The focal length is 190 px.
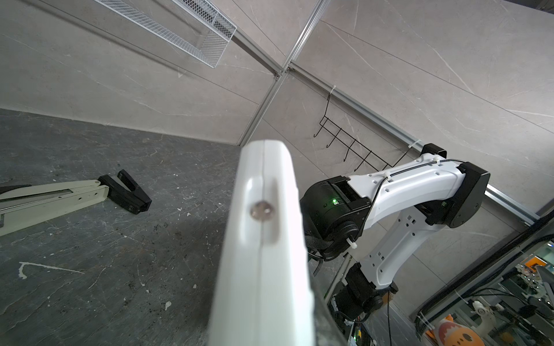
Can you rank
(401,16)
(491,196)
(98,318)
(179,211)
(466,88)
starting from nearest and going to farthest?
(98,318) < (179,211) < (491,196) < (466,88) < (401,16)

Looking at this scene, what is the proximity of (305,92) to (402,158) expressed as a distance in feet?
1.62

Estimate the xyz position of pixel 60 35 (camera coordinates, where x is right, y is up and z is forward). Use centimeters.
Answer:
(-47.9, 26.4, 42.8)

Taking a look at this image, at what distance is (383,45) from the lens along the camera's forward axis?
770mm

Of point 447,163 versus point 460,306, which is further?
point 460,306

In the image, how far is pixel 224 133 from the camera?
0.97 metres

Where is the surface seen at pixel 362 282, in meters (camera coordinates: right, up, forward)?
(0.202, -0.261, 0.457)

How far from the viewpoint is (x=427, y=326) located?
25.70 inches

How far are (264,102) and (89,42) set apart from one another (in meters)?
0.68

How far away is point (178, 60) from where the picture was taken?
626mm

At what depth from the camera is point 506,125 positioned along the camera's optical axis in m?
0.59

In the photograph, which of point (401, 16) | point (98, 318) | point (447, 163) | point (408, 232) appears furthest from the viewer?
point (401, 16)

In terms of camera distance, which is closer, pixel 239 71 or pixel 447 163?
pixel 447 163

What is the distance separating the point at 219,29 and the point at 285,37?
412mm

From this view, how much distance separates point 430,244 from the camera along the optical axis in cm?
67.5

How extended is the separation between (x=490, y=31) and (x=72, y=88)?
4.012ft

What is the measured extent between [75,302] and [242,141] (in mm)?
875

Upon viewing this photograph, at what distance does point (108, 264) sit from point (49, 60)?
460 millimetres

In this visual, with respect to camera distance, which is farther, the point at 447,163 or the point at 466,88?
the point at 466,88

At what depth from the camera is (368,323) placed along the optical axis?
548 millimetres

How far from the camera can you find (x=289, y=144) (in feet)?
3.19

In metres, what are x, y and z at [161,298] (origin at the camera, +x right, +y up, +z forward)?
(-0.188, -0.207, 0.317)

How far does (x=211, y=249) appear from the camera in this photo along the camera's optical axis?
0.45 m
